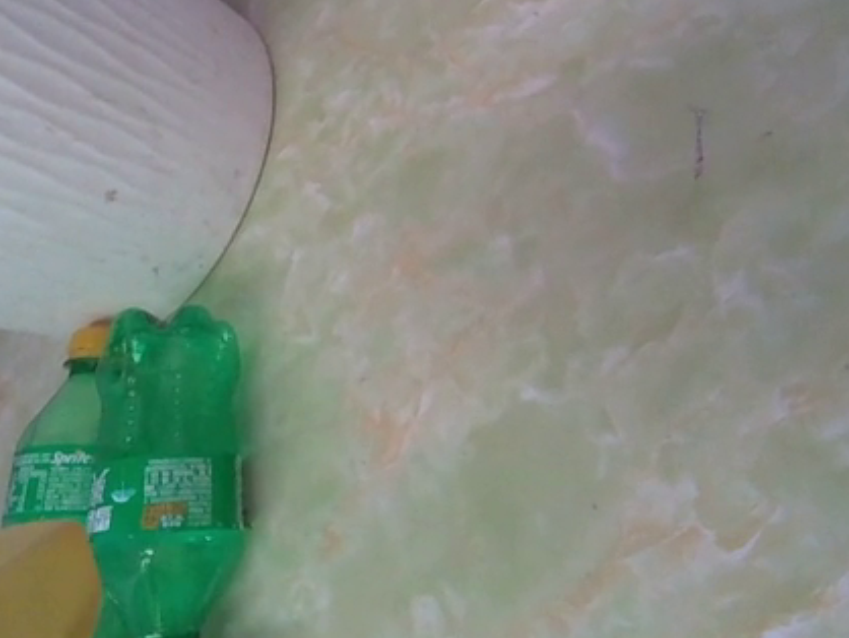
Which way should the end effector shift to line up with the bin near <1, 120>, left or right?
left
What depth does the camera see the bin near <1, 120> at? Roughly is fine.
31 centimeters
